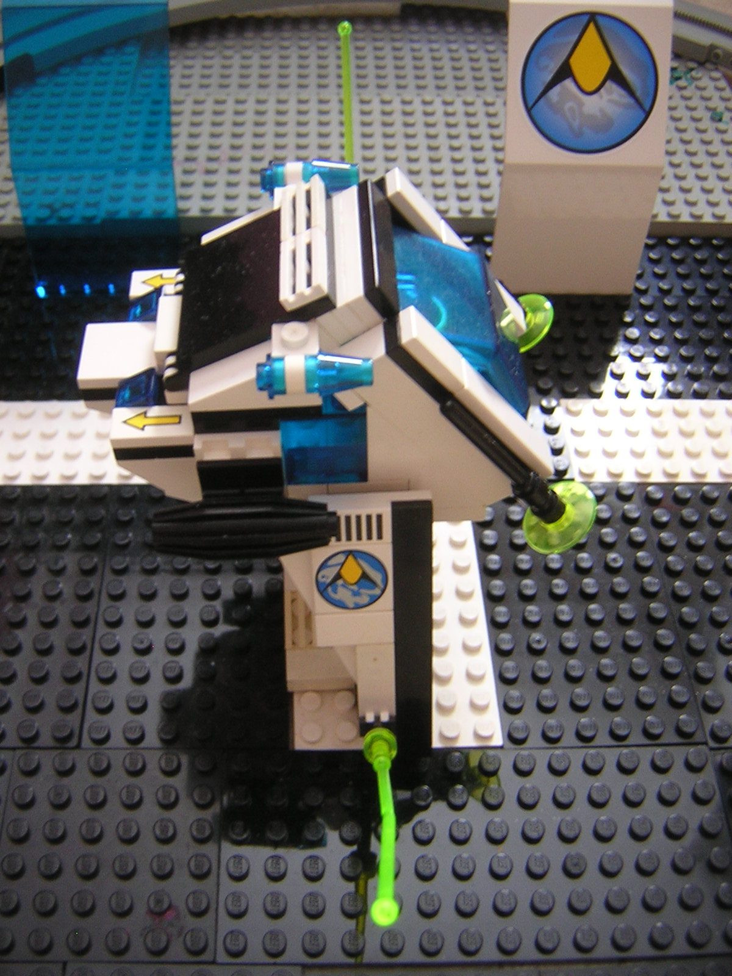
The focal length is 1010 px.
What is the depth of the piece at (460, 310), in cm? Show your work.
Opposite edges: (395, 226), (524, 417)
Real size ~ 4.6 cm
Size in pixels = sqrt((524 - 395)**2 + (417 - 226)**2) = 230 px
Depth = focal length * real size / size in pixels = 1010 * 4.6 / 230 = 20.2 cm
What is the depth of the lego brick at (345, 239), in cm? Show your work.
Opposite edges: (344, 189), (350, 302)
Real size ~ 2.1 cm
Size in pixels = sqrt((350 - 344)**2 + (302 - 189)**2) = 113 px
Depth = focal length * real size / size in pixels = 1010 * 2.1 / 113 = 18.8 cm
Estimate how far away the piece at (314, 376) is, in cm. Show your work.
Opposite edges: (255, 377), (373, 373)
Real size ~ 2.0 cm
Size in pixels = sqrt((373 - 255)**2 + (377 - 373)**2) = 118 px
Depth = focal length * real size / size in pixels = 1010 * 2.0 / 118 = 17.1 cm
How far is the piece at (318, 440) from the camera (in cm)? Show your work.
Opposite edges: (324, 396), (324, 484)
Real size ~ 1.7 cm
Size in pixels = 484 - 396 = 88 px
Depth = focal length * real size / size in pixels = 1010 * 1.7 / 88 = 19.5 cm
